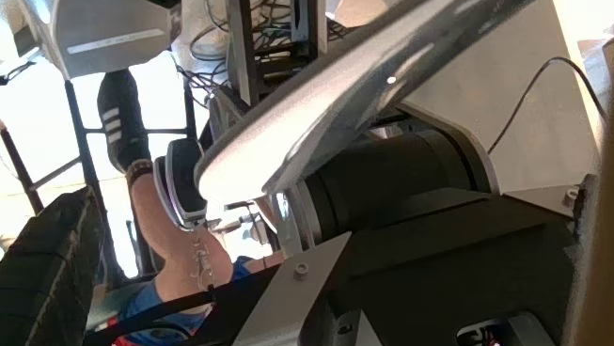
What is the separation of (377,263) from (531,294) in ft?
0.356

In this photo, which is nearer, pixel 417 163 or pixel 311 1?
pixel 417 163

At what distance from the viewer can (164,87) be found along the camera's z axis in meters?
1.575

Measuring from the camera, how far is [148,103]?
1.536 metres

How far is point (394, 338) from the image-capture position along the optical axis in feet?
1.293

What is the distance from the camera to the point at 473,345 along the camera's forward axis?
0.430 metres

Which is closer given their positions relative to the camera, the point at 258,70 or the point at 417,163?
the point at 417,163

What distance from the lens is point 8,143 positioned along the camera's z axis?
1.611 metres

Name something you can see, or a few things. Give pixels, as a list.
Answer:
- shiny spoon (362, 81)
- seated person (173, 258)

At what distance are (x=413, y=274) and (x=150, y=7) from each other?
1.605ft

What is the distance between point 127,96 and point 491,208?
3.725 feet

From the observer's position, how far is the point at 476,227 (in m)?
0.452

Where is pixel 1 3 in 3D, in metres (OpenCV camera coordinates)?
(-0.532, -0.292, 1.068)

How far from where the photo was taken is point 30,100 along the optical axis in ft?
4.771

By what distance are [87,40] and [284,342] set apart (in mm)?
541

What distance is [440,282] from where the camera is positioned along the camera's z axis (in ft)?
1.385

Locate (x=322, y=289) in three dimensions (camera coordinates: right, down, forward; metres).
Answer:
(0.009, 0.079, 0.409)
